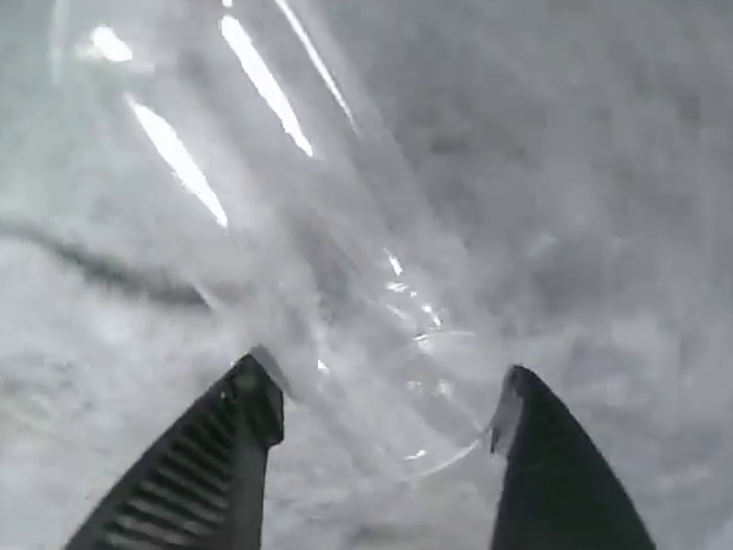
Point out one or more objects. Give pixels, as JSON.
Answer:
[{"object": "clear bottle", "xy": [291, 186]}]

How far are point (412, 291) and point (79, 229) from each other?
72 mm

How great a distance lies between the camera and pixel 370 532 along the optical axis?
0.182m

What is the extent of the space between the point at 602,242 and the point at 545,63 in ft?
0.132

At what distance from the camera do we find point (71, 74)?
115 mm

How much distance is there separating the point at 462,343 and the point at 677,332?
0.162 feet

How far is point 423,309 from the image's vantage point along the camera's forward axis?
5.50 inches

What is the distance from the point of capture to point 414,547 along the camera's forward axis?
0.185 meters

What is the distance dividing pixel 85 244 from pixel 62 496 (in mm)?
84

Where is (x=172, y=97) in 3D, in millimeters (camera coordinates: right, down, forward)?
(-36, -33, 117)

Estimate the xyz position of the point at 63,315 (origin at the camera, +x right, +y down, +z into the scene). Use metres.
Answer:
(-0.069, 0.009, 0.142)

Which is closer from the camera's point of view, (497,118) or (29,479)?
(497,118)

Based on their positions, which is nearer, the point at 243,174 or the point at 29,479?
the point at 243,174

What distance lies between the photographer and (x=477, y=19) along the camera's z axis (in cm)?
10.7

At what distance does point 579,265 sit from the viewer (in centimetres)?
13.2

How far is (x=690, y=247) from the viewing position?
12.8cm

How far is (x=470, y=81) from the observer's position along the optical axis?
113 millimetres
